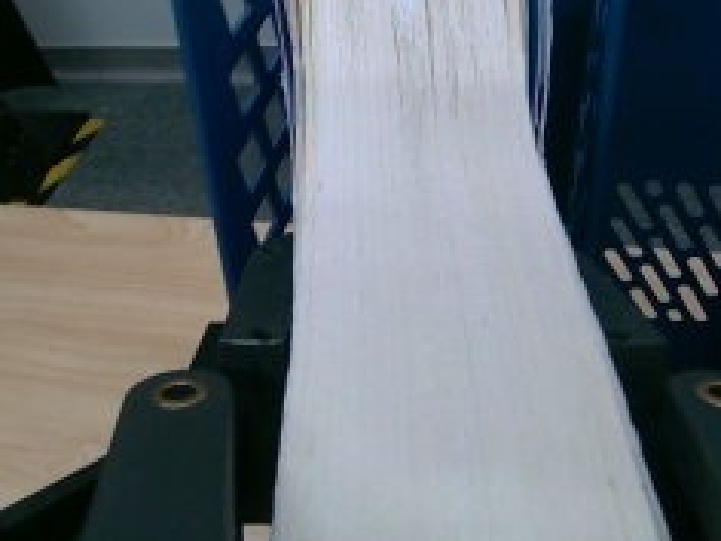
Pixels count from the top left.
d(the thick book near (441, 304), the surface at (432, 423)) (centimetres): 1.6
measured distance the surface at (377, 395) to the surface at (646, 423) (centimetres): 3.2
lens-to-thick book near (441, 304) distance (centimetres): 8.2
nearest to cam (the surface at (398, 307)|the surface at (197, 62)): surface at (398, 307)
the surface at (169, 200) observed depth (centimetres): 132.5
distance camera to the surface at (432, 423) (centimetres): 7.1
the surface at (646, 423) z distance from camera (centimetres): 7.8
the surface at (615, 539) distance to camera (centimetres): 6.2
